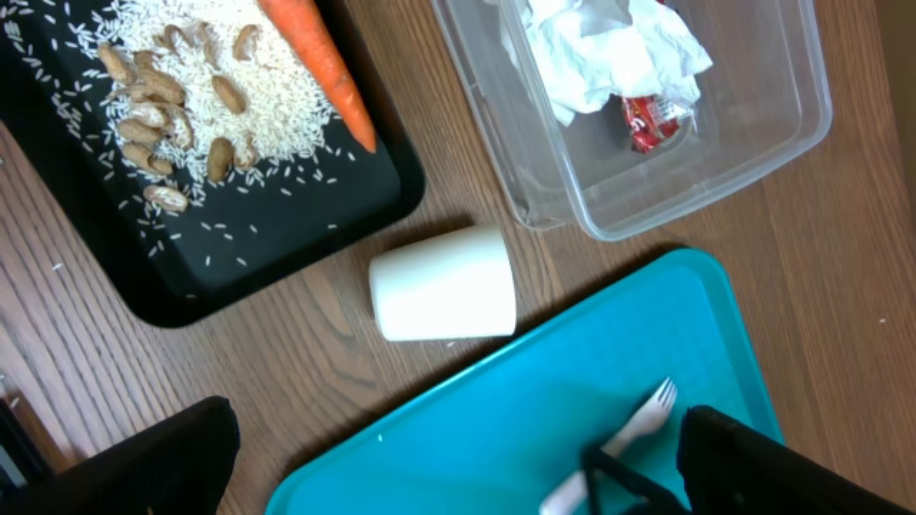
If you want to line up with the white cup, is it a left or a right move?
left
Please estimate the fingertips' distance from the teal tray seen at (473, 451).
~29.7 centimeters
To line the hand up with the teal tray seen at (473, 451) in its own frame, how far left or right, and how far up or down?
1.1 centimeters right, then 22.6 centimeters down
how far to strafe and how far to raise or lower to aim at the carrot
8.9 centimeters left, then 6.0 centimeters up
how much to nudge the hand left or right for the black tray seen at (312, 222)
9.9 centimeters left
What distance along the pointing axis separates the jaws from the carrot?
~23.6 centimeters
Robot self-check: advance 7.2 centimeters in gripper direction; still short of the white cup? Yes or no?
yes
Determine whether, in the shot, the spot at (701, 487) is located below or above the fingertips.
below
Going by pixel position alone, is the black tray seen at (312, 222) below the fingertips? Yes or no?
no
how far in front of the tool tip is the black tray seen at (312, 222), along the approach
~22.4 centimeters
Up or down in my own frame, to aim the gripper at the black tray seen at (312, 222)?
down
